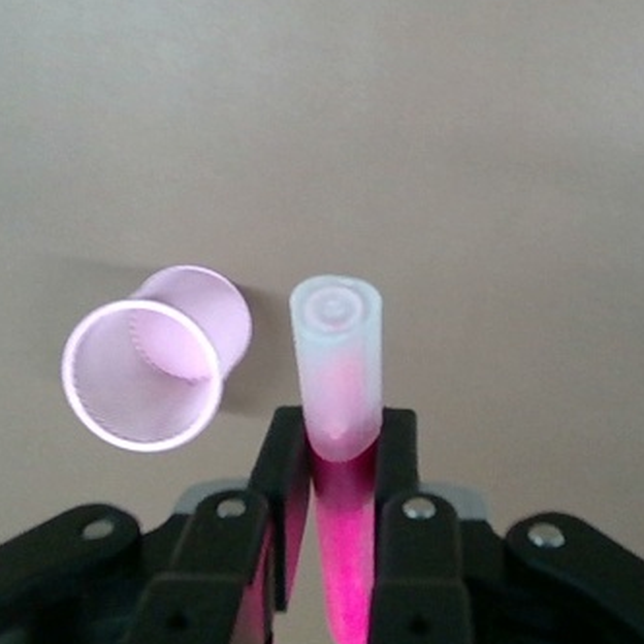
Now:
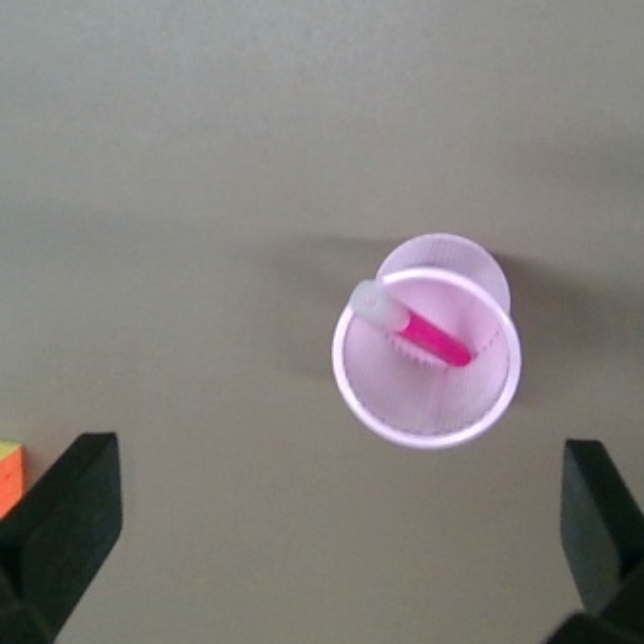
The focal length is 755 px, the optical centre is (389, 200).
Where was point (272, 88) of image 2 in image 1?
[49, 128]
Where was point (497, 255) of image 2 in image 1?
[241, 287]
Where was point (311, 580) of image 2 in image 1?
hidden
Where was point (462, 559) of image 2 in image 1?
hidden
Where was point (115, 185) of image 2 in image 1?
out of view
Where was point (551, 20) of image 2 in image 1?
[292, 90]
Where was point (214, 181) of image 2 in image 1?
out of view
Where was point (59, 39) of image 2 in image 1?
out of view
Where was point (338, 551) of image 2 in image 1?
hidden
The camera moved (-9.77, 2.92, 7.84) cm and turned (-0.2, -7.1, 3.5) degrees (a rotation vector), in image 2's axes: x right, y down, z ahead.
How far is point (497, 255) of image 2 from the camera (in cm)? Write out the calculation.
Same point in image 1: (241, 287)
Lens distortion: small
With the camera's turn undone = (241, 287) rotated by (0.2, 7.1, -3.5) degrees = (342, 289)
Shift in x = 342 - 497 = -155 px
Pixels from centre = 342 - 389 = -47 px
Depth = (focal length * move right - pixels from centre * move ahead) / shift = (755 * (-9.77) - (-47) * 7.84) / (-155) = (-7376.35 - (-368.48)) / (-155) = -7007.87 / (-155) = 45.2 cm
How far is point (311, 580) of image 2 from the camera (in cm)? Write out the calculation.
Same point in image 1: hidden, so can't triangulate
Depth ~ 49.7 cm
